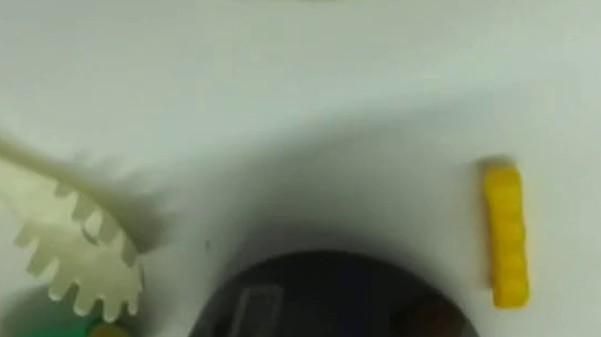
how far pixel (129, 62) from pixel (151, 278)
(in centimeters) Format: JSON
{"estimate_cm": 8.8}

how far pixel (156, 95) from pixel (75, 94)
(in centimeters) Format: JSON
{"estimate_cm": 2.7}

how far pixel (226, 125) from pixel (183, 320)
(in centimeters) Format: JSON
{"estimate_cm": 9.0}

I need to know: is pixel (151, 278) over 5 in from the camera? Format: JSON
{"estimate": true}

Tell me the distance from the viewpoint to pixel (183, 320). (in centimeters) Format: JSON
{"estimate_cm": 31.4}

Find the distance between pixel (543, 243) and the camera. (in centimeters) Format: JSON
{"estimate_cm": 27.4}

